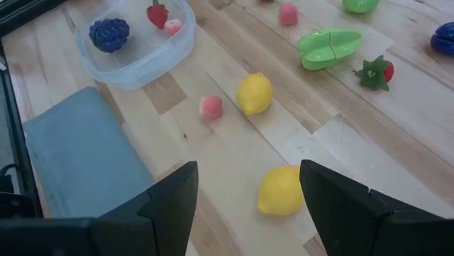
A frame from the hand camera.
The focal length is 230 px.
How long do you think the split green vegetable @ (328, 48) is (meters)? 0.075
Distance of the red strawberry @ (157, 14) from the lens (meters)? 0.367
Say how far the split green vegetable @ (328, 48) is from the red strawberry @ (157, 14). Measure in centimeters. 26.5
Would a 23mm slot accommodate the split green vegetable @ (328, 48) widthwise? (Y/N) N
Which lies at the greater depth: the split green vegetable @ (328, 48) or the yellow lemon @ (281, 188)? split green vegetable
